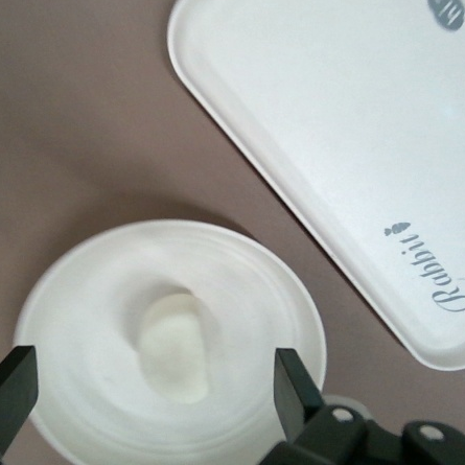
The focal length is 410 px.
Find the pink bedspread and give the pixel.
There isn't a pink bedspread in this view.
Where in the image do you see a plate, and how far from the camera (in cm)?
(77,314), 26 centimetres
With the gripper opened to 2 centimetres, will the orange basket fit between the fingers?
I can't see the orange basket here.
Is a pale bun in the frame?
yes
